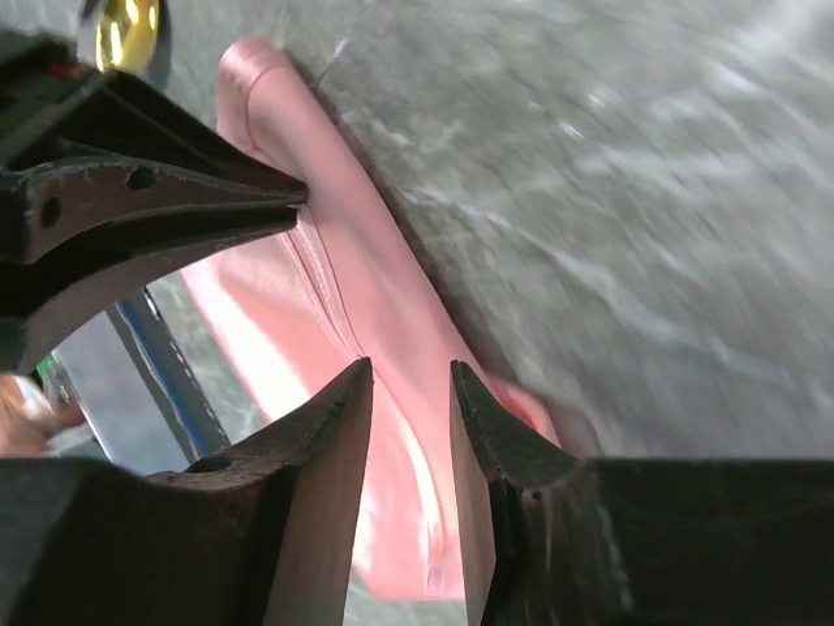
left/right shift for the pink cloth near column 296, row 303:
left by 6.1 centimetres
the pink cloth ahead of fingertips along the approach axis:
8.6 centimetres
